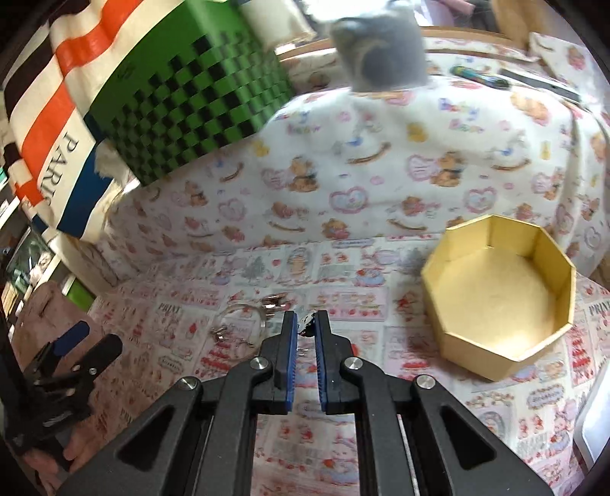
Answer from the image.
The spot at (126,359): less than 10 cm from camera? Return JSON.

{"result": false}

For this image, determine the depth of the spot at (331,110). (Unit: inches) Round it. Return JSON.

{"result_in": 6}

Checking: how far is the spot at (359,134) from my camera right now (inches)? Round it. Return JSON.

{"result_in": 6}

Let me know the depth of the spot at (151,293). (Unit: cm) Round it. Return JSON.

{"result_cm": 31}

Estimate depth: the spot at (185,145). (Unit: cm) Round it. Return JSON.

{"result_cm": 17}

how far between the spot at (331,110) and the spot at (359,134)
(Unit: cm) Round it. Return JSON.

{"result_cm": 3}

